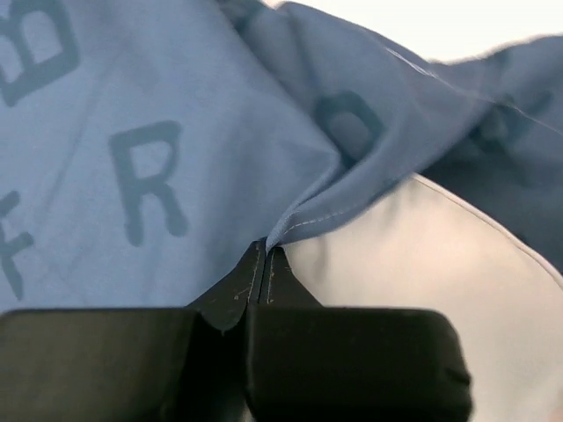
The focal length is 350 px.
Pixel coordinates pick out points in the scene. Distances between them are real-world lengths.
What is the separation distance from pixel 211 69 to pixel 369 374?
0.169 metres

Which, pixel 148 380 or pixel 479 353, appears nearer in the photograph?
pixel 148 380

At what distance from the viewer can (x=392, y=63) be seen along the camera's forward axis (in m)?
0.170

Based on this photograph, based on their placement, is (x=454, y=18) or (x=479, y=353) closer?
(x=479, y=353)

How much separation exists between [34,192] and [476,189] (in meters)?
0.244

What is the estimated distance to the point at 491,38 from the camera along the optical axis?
207 mm

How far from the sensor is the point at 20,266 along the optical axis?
0.187 m

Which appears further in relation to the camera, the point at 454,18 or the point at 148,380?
the point at 454,18

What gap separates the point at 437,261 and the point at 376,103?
8.1 cm

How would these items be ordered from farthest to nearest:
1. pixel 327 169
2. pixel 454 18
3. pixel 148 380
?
pixel 454 18, pixel 327 169, pixel 148 380

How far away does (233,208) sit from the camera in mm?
160

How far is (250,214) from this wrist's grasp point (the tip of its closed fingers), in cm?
2.1

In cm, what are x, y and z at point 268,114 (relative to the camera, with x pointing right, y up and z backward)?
(-0.6, 4.7, -16.3)

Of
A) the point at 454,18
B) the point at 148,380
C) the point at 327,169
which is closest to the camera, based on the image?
the point at 148,380

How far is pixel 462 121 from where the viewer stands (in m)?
0.175

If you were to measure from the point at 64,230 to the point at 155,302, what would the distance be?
6.8cm

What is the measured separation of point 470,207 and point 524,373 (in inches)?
3.03

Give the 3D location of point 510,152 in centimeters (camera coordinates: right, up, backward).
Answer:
(12.6, 3.4, -18.8)

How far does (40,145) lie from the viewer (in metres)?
0.190

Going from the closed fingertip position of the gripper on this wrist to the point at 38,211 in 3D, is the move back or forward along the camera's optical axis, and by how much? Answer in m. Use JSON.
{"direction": "forward", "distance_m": 0.038}

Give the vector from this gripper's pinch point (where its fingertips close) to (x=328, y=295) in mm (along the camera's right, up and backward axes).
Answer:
(27, -20, -5)

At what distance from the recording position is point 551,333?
0.503 feet

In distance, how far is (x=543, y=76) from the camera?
18.4cm

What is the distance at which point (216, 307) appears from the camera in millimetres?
81

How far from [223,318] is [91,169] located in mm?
148

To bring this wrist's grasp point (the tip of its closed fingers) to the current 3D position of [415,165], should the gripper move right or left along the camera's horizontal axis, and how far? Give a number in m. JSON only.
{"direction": "right", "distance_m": 0.069}

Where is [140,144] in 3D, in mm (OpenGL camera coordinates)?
(-72, 35, -174)
